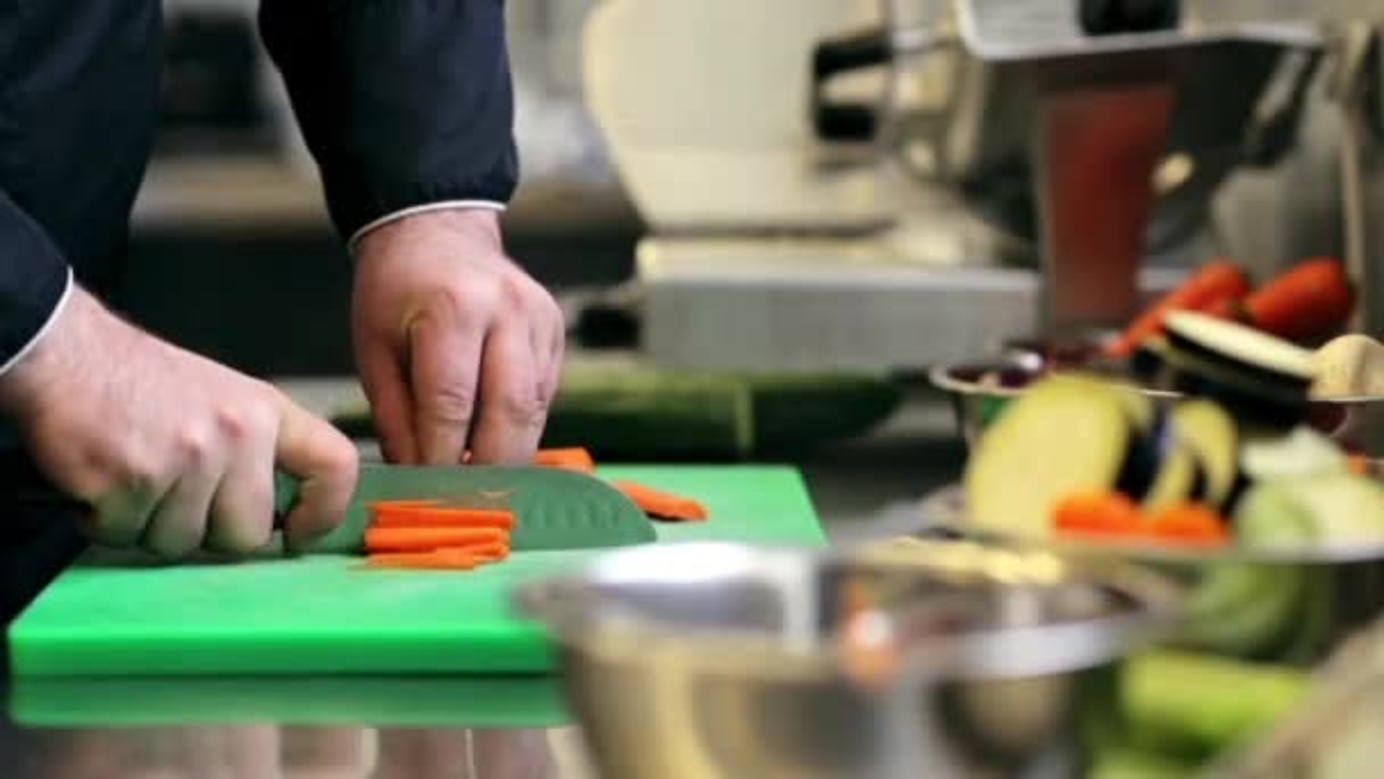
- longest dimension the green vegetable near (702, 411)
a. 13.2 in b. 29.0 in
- a.
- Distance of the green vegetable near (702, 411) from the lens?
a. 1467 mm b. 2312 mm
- b.
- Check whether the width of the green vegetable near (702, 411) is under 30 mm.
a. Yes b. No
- b.
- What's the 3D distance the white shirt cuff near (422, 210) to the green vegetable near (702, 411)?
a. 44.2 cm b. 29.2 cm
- b.
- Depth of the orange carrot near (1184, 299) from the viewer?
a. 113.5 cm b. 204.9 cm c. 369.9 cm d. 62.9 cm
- b.
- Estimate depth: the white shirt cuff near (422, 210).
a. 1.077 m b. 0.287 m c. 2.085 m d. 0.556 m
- c.
